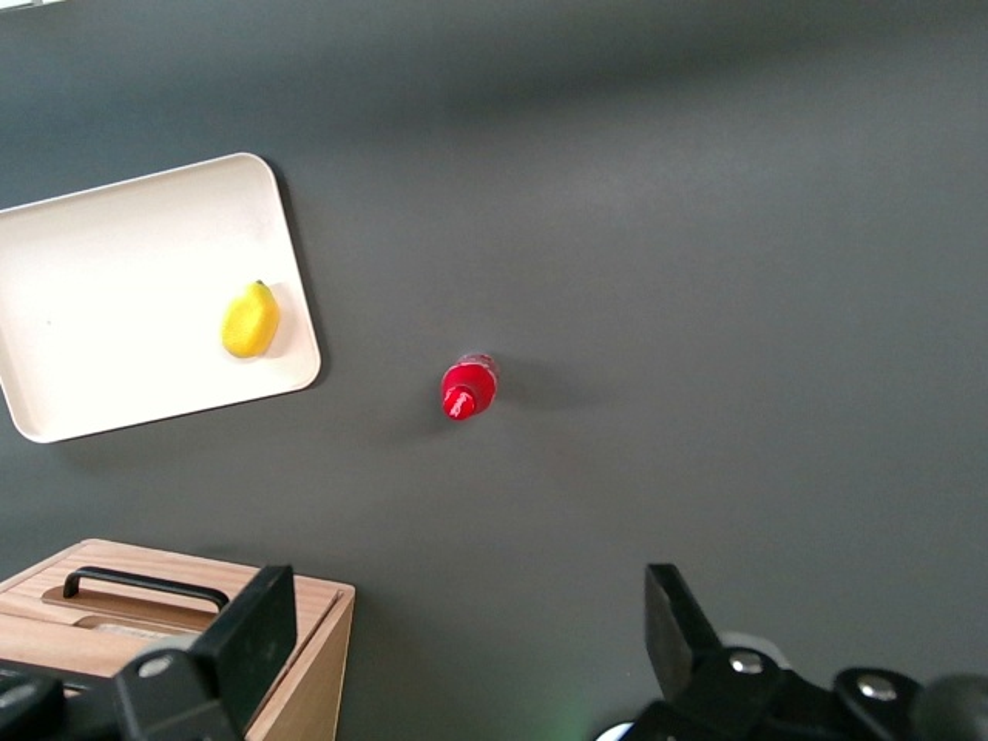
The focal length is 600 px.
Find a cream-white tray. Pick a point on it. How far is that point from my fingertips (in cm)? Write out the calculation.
Where the fingertips would meet: at (463, 575), depth ≈ 15.5 cm
Cream-white tray: at (110, 295), depth ≈ 66.7 cm
Forward = object depth - fingertip depth = 66.7 - 15.5 = 51.2 cm
Right of the fingertips ≈ -43.2 cm
Down from the fingertips ≈ -13.9 cm
Straight-line distance = √(forward² + right² + down²) = √(51.2² + (-43.2)² + (-13.9)²) = 68.4 cm
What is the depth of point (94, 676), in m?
0.502
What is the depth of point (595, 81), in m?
0.626
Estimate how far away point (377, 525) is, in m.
0.700
